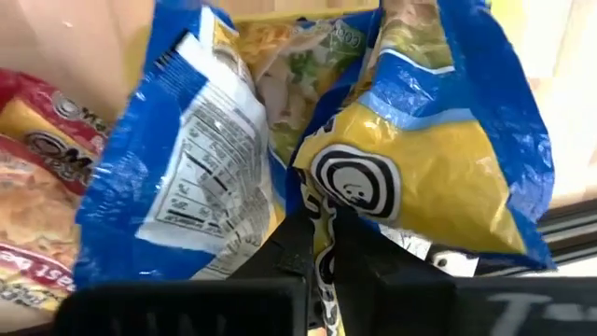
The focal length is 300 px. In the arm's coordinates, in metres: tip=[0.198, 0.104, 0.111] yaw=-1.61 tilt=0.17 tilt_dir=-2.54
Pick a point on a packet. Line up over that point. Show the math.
Packet: pixel (38, 228)
Where the gripper would land: (295, 112)
Gap right in the picture: about -0.137 m
Gap up in the picture: about -0.030 m
Picture right, in the arm's axes = (cos(yaw), sin(yaw)) = (cos(-1.61), sin(-1.61)) = (-0.039, -0.999)
Picture up, in the arm's axes = (-sin(yaw), cos(yaw)) = (0.999, -0.039)
Move = gap right * picture right + gap up * picture up = -0.137 * (-0.039, -0.999) + (-0.030) * (0.999, -0.039) = (-0.025, 0.138) m
New position = tip + move = (0.198, 0.104) + (-0.025, 0.138) = (0.173, 0.242) m
Distance to move = sqrt((-0.025)^2 + 0.138^2) = 0.140 m
Lined up before the move (within 0.02 m)? 0.140 >= 0.02, so no
